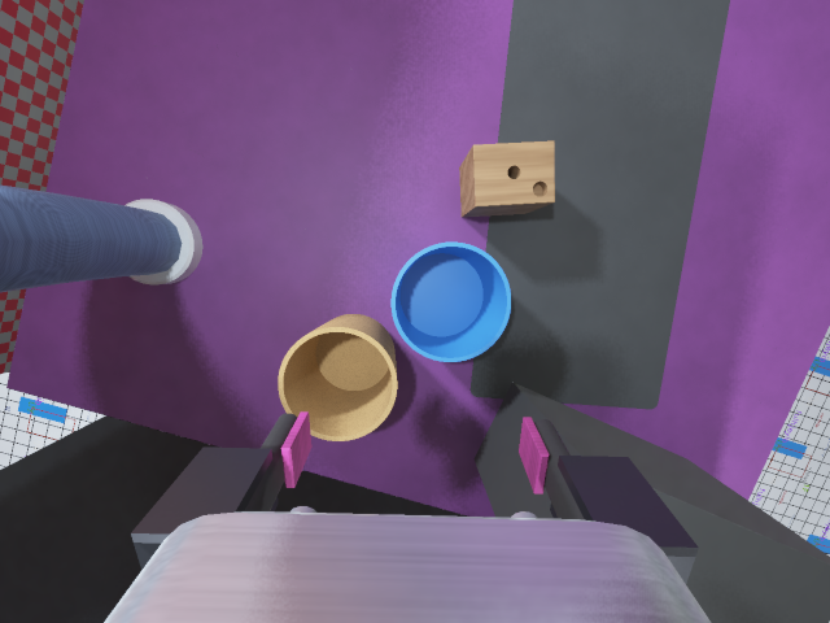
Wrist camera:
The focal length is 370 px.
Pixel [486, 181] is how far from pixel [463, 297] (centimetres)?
Roughly 13.7 centimeters
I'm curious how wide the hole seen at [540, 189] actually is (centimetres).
Roughly 1.4 centimeters
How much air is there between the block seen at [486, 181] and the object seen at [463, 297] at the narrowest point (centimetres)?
Roughly 3.5 centimeters
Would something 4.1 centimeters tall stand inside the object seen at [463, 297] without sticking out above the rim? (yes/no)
Yes
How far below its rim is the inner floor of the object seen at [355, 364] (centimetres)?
Roughly 10.8 centimeters
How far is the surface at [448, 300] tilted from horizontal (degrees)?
Roughly 0°
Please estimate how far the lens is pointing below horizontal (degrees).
Roughly 82°
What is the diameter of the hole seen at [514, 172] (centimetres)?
Roughly 1.2 centimeters
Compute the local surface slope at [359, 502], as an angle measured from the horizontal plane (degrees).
Roughly 90°
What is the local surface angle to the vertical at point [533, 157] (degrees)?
Roughly 90°
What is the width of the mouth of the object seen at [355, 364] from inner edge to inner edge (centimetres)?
Roughly 9.5 centimeters
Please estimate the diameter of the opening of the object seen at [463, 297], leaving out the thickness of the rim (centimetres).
Roughly 10.4 centimeters
